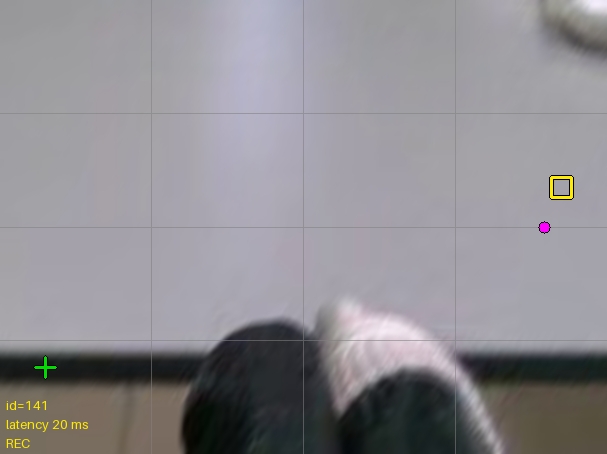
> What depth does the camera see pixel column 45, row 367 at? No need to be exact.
Pixel column 45, row 367 appears at a camera distance of 29 cm.
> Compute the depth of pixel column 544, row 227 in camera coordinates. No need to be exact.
Relative to the camera, pixel column 544, row 227 sits at a depth of 37 cm.
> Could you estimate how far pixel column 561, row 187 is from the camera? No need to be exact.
In this image, the depth of pixel column 561, row 187 is roughly 40 cm.
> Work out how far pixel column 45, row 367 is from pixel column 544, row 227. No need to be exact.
As the crow flies, pixel column 45, row 367 to pixel column 544, row 227 is 21 cm.
